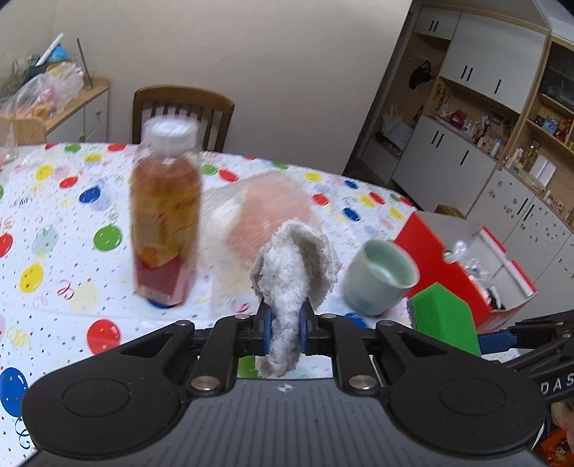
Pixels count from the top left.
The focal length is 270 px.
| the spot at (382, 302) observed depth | 11.8 inches |
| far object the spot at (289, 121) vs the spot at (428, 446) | The spot at (289, 121) |
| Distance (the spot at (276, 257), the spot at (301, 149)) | 49.7 inches |
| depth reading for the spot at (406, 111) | 99.8 inches |
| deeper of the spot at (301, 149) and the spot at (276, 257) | The spot at (301, 149) |
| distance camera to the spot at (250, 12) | 30.9 inches |
